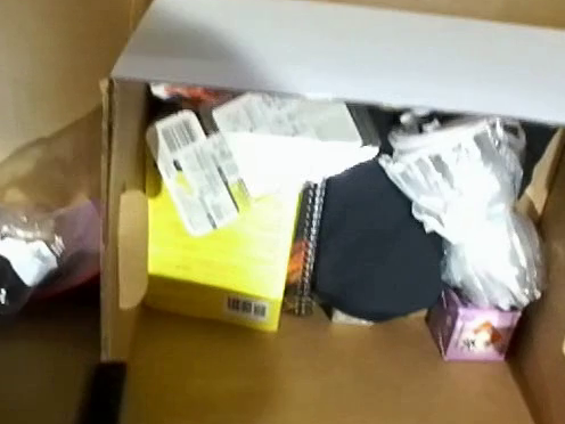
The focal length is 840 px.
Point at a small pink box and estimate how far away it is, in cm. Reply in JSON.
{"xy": [476, 335], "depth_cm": 80.3}
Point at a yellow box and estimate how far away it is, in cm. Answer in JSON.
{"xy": [220, 254], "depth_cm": 79.2}
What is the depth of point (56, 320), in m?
0.86
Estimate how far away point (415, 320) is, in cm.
87.2
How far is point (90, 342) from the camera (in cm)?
83.6
